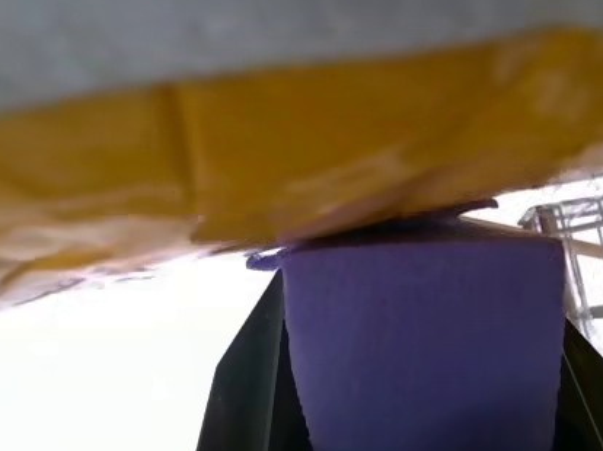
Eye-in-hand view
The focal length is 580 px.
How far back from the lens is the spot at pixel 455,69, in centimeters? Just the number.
4.7
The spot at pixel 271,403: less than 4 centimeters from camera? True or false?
False.
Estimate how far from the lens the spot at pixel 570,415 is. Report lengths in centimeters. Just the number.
6.4
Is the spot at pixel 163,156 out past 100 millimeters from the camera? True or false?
False.
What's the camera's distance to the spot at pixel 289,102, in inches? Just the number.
1.9
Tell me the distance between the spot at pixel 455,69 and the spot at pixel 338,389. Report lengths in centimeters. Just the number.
3.6
